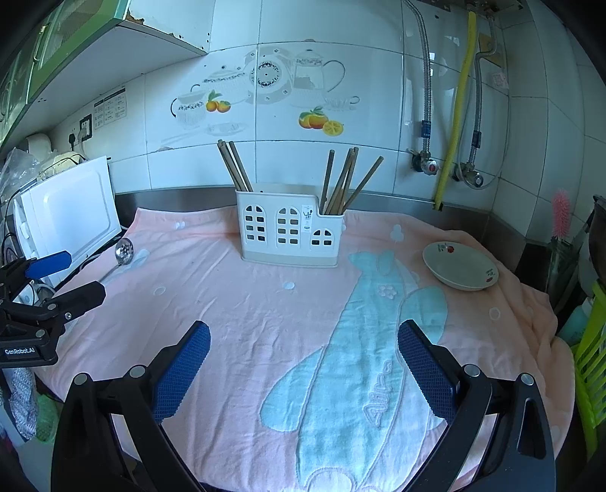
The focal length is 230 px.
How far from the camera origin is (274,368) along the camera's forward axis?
0.259 m

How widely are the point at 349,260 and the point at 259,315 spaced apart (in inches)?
8.86

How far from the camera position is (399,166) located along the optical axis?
1.592 ft

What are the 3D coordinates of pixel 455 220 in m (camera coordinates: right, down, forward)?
(0.398, -0.096, 0.505)

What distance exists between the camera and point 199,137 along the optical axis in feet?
1.573

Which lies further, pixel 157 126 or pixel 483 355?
pixel 157 126

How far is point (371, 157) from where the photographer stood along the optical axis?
48.3 centimetres

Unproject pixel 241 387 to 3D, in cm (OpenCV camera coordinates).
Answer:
(-7.0, 14.9, 23.2)

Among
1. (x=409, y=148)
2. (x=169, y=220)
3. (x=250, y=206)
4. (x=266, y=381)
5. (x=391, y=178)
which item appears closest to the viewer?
(x=266, y=381)

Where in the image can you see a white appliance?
(68, 212)

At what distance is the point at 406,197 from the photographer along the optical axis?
1.692ft

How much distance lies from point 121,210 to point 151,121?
0.303 m

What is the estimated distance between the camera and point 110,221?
490mm

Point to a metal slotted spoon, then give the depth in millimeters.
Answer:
[124, 251], 425 millimeters

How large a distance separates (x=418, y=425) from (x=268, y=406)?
0.170m

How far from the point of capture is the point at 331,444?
17.7cm

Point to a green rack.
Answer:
[591, 375]

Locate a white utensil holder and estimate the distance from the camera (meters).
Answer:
(290, 233), 0.416 meters

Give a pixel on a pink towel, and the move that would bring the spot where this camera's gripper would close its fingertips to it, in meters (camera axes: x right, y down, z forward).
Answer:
[265,322], offset (-0.053, 0.056, 0.193)

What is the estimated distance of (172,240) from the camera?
511mm

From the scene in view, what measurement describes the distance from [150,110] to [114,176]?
25.9cm

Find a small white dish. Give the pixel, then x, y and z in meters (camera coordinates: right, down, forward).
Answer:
(460,267), at (0.356, 0.022, 0.437)
